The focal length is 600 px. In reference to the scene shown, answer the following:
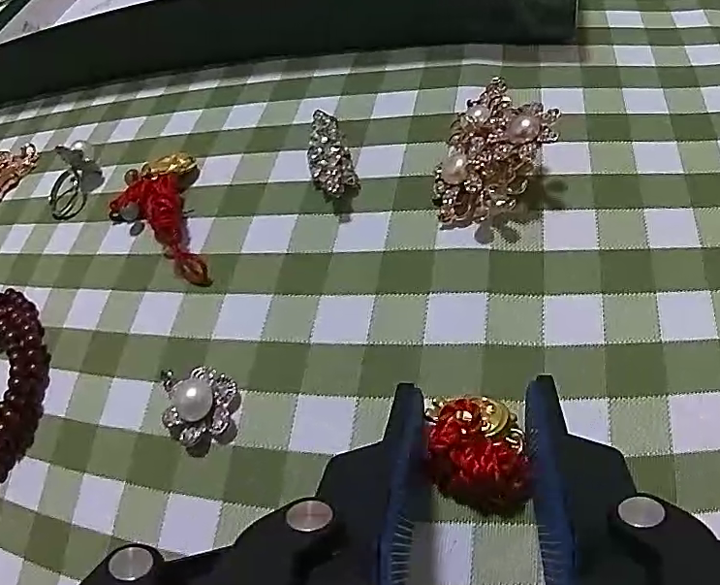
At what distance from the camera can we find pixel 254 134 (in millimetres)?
205

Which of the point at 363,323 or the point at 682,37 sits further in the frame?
the point at 682,37

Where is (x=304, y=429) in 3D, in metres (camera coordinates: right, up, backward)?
(-0.013, -0.032, -0.136)

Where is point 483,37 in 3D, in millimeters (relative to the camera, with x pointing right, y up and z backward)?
(44, 96, -206)

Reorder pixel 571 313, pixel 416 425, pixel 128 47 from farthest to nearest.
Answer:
pixel 128 47
pixel 571 313
pixel 416 425

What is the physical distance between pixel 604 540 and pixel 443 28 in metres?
0.19

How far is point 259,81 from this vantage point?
0.23m

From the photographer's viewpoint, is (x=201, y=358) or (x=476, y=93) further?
(x=476, y=93)

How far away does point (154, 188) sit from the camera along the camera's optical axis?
18.2 centimetres

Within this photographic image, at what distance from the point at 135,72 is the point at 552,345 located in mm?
224

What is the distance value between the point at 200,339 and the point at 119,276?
43 mm

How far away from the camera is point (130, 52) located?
24.2cm

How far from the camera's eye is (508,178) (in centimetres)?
15.5

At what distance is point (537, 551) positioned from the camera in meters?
0.11

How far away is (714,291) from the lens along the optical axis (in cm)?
13.0

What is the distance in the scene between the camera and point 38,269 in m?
0.19

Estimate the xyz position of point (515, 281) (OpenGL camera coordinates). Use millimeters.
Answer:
(39, 3, -146)

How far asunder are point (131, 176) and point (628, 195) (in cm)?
16.0

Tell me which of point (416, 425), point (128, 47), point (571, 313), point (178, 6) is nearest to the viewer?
point (416, 425)

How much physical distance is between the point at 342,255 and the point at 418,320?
31 mm

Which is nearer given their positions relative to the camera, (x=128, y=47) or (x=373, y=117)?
(x=373, y=117)

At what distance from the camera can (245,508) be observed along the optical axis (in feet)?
0.42

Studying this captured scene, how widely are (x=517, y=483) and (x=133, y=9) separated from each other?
229 millimetres
